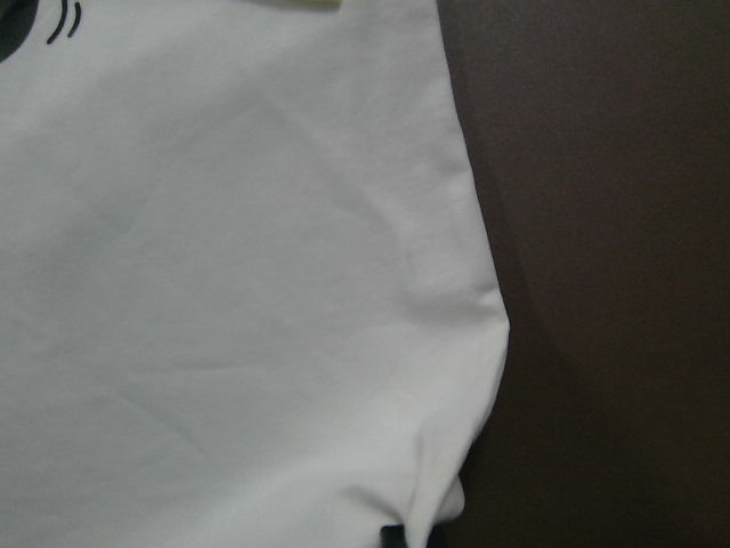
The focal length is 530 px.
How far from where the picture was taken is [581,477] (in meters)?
0.195

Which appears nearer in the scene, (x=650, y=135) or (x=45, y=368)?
(x=650, y=135)

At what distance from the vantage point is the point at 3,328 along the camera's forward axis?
216mm

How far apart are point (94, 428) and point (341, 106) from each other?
0.165 m

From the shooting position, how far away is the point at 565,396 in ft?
0.645

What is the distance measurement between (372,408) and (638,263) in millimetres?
113

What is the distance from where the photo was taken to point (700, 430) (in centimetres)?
19.1

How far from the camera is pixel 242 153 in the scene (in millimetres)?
210

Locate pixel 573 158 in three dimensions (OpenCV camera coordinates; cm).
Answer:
(7.8, -4.3, 20.0)

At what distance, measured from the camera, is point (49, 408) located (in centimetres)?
21.7

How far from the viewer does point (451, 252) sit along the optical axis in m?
0.202

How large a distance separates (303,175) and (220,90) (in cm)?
4.7

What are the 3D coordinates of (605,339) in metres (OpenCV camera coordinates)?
(0.089, 0.025, 0.196)

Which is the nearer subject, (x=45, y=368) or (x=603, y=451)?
(x=603, y=451)

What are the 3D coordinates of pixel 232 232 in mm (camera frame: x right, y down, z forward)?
(-54, -16, 211)

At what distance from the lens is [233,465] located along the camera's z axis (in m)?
0.208

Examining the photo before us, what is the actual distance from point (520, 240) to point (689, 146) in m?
0.071

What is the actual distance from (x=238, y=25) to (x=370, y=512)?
191mm

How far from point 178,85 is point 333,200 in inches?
3.02

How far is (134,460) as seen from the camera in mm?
213

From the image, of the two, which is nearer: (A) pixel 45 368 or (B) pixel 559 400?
(B) pixel 559 400
